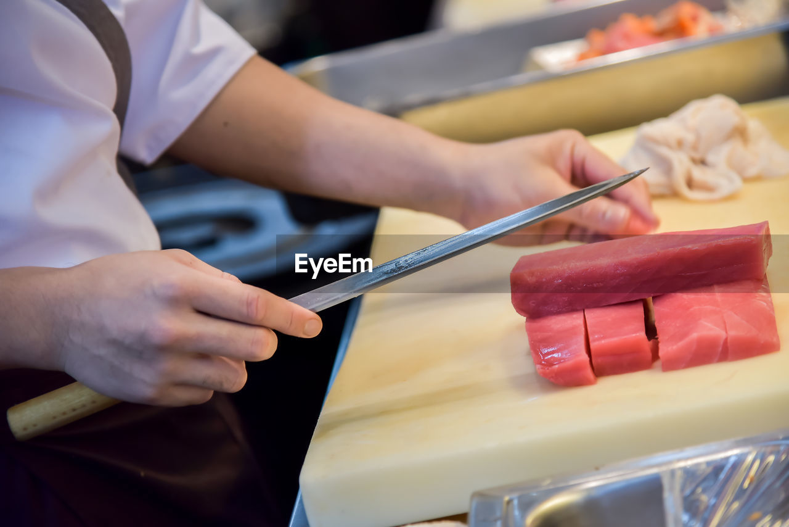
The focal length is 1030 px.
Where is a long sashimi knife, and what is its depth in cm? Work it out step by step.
Location: (314, 301)
Edge pixels: (11, 429), (645, 168)
Apparent size = √((645 − 11)² + (429 − 168)²) = 686 px
Actual size ≈ 40.7 cm
Depth = focal length × actual size ÷ apparent size = 1030 × 40.7 ÷ 686 = 61.1 cm
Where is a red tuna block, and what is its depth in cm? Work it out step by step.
Location: (637, 268)
Edge pixels: (512, 290), (770, 245)
Apparent size = √((770 − 512)² + (290 − 245)²) = 262 px
Actual size ≈ 15.9 cm
Depth = focal length × actual size ÷ apparent size = 1030 × 15.9 ÷ 262 = 62.5 cm
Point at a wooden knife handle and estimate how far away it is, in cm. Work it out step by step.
Location: (55, 410)
Edge pixels: (8, 424), (117, 399)
Apparent size = √((117 − 8)² + (424 − 399)²) = 112 px
Actual size ≈ 6.4 cm
Depth = focal length × actual size ÷ apparent size = 1030 × 6.4 ÷ 112 = 58.9 cm
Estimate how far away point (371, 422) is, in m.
0.62
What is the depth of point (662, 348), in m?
0.59
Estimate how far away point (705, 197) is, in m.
0.78
